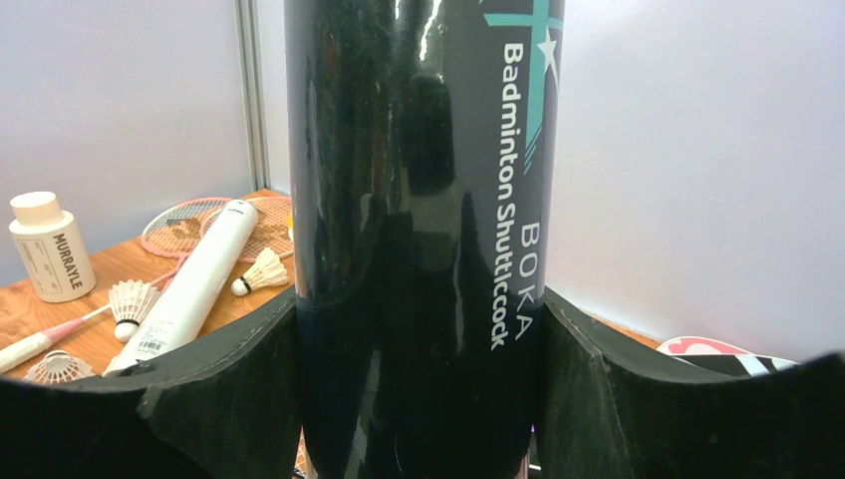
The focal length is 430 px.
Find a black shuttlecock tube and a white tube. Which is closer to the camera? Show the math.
Black shuttlecock tube: at (423, 75), depth ≈ 8.0 cm
White tube: at (168, 329), depth ≈ 51.3 cm
Comparison: 8.0 < 51.3
Closer: black shuttlecock tube
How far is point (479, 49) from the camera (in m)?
0.081
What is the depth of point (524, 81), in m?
0.087
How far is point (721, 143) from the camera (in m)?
0.559
